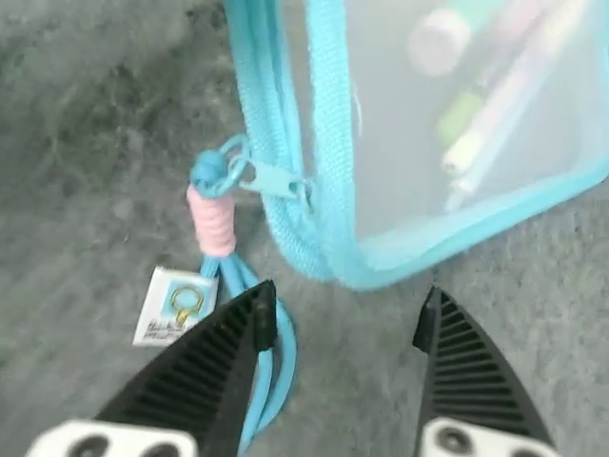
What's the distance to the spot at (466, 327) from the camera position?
The distance between the lens and the spot at (466, 327) is 0.108 metres.
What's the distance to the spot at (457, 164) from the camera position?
The distance between the lens and the spot at (457, 164) is 0.218 metres.
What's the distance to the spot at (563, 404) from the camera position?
The distance between the lens and the spot at (563, 404) is 0.234 metres.
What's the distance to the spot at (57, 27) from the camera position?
The distance between the lens and the spot at (57, 27) is 0.169 metres.
